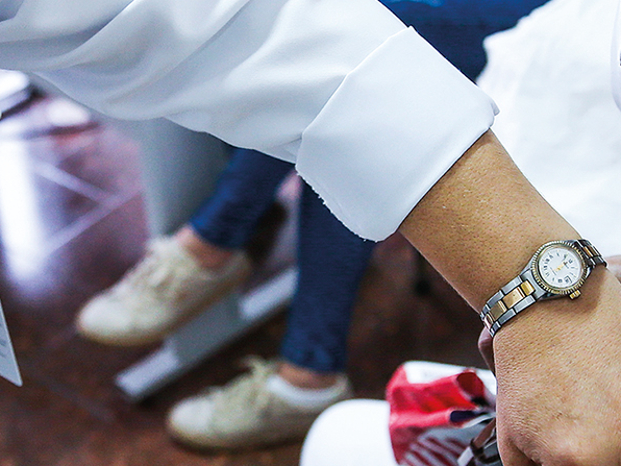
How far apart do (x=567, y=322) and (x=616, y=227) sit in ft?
2.26

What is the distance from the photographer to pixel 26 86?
9.81 feet

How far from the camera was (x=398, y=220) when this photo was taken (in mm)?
917

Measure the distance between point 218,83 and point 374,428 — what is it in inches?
24.4

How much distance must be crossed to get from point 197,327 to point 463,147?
4.69ft

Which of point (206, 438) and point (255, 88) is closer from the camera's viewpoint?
point (255, 88)

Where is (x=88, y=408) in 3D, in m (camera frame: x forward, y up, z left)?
(2.19, -0.33, 0.43)

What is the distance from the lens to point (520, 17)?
1973mm

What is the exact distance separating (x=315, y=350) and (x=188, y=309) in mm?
269

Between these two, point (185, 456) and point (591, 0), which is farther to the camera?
point (185, 456)

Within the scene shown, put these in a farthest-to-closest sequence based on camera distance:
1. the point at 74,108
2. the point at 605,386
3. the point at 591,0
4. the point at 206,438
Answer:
the point at 74,108, the point at 206,438, the point at 591,0, the point at 605,386

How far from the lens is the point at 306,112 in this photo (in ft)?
3.05

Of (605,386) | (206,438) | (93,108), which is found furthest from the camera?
(206,438)

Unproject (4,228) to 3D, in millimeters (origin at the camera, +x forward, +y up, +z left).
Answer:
(2602, 9, 705)

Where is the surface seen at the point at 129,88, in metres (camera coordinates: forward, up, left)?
(0.95, 0.12, 0.15)

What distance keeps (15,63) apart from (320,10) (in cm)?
27

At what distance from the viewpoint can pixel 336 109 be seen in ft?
2.98

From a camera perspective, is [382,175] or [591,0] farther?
[591,0]

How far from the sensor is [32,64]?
3.15 feet

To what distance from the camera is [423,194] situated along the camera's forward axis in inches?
35.4

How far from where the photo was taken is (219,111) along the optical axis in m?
0.95

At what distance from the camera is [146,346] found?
2.32 m

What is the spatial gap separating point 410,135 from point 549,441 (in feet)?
0.82
